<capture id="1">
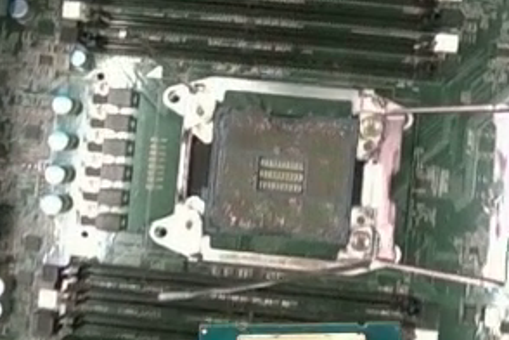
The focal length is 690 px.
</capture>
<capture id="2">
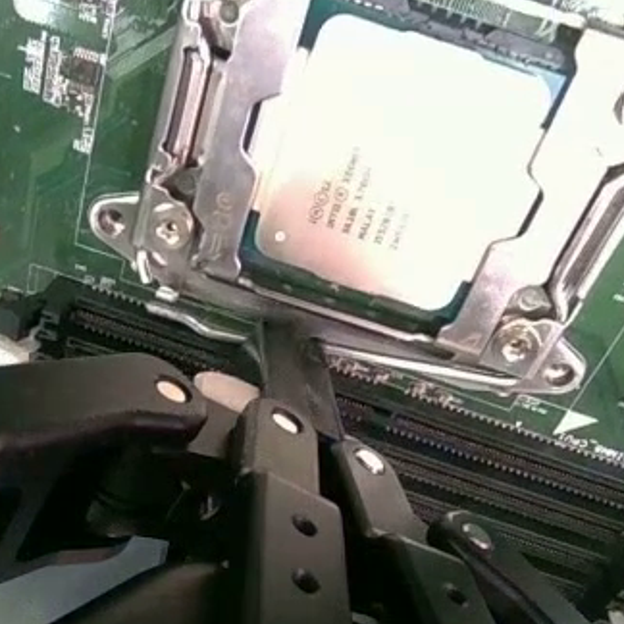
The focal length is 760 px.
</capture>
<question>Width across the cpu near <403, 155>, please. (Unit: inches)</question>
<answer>About 1.8 inches, judging by the image.</answer>
